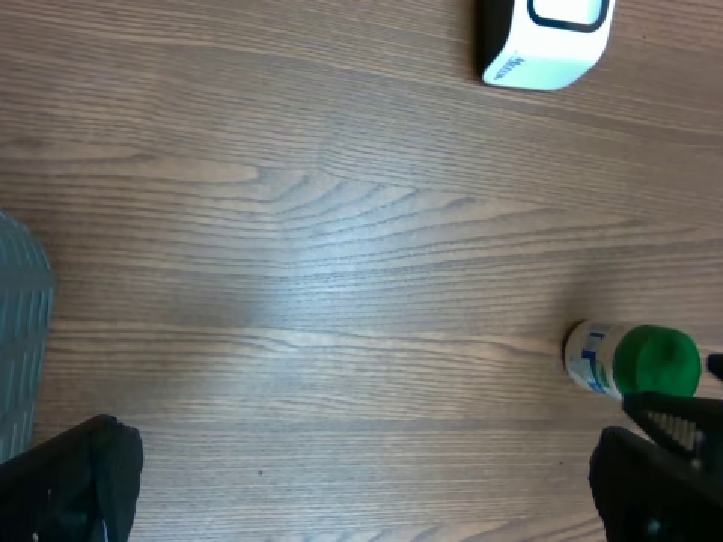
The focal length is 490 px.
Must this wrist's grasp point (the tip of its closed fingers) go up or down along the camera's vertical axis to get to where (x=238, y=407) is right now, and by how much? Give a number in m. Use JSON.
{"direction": "down", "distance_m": 0.069}

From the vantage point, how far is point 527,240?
1.446ft

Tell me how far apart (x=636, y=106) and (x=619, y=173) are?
7.1 cm

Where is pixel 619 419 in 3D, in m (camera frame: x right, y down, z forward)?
(0.249, 0.143, 0.469)

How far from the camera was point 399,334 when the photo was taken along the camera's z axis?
15.96 inches

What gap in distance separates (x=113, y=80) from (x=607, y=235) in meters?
0.441

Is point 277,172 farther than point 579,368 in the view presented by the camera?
No

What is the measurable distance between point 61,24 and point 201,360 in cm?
25.7

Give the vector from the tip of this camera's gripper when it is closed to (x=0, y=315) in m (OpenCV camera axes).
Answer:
(-0.159, -0.014, 0.120)

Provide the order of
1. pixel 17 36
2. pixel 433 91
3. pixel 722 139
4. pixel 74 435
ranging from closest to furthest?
pixel 74 435 → pixel 17 36 → pixel 433 91 → pixel 722 139

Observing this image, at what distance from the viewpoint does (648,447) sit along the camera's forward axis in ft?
0.268

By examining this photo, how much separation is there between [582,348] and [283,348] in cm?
25.7

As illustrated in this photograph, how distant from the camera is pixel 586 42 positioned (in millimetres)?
383

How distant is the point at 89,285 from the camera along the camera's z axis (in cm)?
34.2

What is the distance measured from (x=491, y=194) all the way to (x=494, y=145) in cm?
4.4

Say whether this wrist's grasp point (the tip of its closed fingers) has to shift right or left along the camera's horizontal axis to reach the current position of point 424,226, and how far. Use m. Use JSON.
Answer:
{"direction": "right", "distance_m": 0.054}

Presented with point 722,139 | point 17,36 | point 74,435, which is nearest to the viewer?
point 74,435

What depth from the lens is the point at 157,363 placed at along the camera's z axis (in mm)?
354

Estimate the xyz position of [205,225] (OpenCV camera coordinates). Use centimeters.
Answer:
(-11.6, -3.4, 36.3)

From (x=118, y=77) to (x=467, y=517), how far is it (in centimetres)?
44.8

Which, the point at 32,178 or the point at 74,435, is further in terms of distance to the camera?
the point at 32,178

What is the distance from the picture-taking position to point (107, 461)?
0.088 m

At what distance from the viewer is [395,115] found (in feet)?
1.332

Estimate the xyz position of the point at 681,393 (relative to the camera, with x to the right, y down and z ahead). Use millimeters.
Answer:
(245, 94, 372)

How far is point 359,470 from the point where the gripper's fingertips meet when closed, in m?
0.326

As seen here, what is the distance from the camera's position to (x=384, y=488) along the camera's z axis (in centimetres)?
40.1

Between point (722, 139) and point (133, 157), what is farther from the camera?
point (722, 139)
